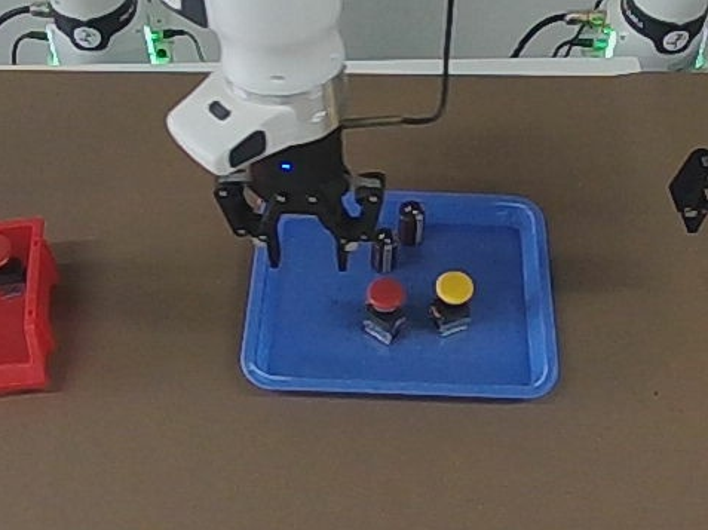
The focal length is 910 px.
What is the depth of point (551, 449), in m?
0.932
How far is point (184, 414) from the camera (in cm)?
94.4
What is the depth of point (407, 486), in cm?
90.5
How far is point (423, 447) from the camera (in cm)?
93.0
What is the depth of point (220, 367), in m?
0.976
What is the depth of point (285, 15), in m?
0.579
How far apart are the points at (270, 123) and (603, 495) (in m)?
0.520
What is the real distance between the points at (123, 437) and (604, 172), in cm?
65.4
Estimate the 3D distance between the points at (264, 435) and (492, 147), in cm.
47.6
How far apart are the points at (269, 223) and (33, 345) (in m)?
0.333
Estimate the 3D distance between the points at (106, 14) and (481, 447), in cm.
79.5
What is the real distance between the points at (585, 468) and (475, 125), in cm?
47.5
